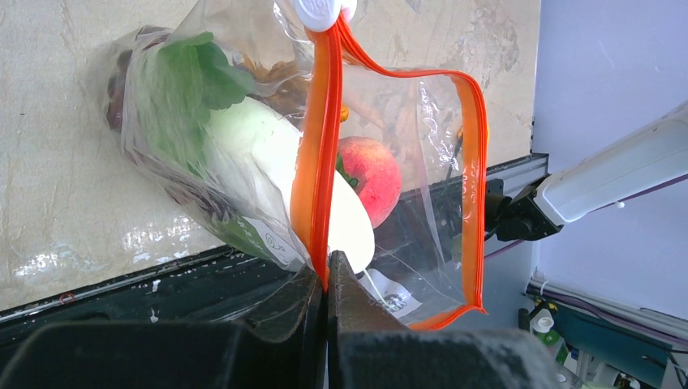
camera range to the green-and-white cabbage at (243, 138):
18.2 cm
distance between the spot at pixel (155, 251) and the spot at pixel (585, 348):
93.1 cm
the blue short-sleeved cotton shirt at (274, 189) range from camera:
not visible
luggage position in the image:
can't see any luggage
